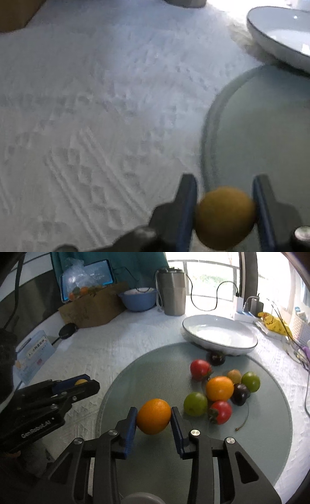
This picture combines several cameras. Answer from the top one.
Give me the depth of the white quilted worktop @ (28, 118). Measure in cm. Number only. 19.8
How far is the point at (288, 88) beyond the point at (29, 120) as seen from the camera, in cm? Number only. 3.9
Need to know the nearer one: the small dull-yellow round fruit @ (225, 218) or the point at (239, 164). small dull-yellow round fruit @ (225, 218)
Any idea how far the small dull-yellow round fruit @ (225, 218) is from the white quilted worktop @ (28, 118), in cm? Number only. 16.9
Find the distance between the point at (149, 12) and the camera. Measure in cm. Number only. 34.6
